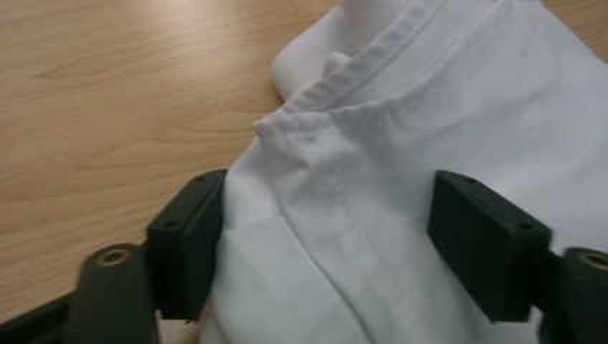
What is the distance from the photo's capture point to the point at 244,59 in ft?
0.491

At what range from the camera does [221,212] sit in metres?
0.086

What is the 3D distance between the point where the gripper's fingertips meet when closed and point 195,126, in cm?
6.2

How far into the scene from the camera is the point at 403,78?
0.325 feet

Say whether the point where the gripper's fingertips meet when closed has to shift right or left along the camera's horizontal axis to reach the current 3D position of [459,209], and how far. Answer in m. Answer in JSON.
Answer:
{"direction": "right", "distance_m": 0.030}

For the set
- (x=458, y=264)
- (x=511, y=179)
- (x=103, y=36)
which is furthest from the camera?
(x=103, y=36)

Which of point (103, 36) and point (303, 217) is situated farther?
point (103, 36)

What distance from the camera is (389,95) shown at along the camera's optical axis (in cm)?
9.6

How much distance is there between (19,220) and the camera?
10.3 cm

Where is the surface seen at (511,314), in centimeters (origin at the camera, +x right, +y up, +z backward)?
(4.5, -3.1, -6.6)

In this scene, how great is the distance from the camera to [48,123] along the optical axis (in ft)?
0.403

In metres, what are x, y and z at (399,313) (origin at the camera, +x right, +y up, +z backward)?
(0.025, -0.036, -0.078)

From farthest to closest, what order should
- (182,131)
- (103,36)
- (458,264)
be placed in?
1. (103,36)
2. (182,131)
3. (458,264)

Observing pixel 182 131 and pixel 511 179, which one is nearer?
pixel 511 179

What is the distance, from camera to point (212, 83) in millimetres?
140

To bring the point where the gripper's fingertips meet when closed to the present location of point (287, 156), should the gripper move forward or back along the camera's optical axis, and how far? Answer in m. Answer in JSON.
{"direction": "back", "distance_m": 0.025}

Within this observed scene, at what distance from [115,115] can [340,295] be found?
114mm

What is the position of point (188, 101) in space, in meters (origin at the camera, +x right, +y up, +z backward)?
(-0.049, 0.030, -0.134)

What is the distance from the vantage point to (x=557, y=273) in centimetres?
6.0

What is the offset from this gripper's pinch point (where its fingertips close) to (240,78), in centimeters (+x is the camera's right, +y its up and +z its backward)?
(-3.9, 5.0, -3.1)

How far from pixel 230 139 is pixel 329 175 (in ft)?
0.175

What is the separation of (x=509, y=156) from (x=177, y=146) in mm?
123

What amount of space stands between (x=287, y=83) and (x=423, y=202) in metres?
0.069

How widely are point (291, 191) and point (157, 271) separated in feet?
0.125

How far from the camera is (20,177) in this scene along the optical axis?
0.362 ft

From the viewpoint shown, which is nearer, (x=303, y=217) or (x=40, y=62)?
(x=303, y=217)

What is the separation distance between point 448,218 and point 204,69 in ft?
0.396
